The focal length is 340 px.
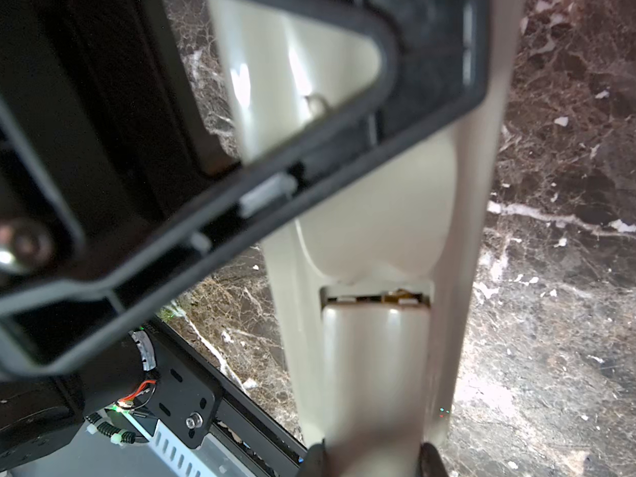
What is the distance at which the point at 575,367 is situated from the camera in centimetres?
17.1

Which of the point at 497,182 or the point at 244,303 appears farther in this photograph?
the point at 244,303

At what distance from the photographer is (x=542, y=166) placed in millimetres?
174

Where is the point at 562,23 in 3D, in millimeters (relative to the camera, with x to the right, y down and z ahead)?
(125, -103, 166)

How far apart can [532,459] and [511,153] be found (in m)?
0.17

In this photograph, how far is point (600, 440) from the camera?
0.17m

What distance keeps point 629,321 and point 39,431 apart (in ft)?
1.18

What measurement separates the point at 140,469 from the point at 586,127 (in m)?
0.48

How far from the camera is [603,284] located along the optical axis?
0.532ft

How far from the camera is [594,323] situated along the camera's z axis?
165 mm

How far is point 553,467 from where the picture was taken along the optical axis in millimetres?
179

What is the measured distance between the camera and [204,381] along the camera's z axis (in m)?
0.31

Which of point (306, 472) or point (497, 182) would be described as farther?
point (497, 182)

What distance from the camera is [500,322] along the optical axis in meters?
0.19

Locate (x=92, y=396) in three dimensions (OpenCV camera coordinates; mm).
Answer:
(-172, 116, 286)

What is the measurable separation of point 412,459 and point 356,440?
15 mm

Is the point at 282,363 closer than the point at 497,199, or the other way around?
the point at 497,199
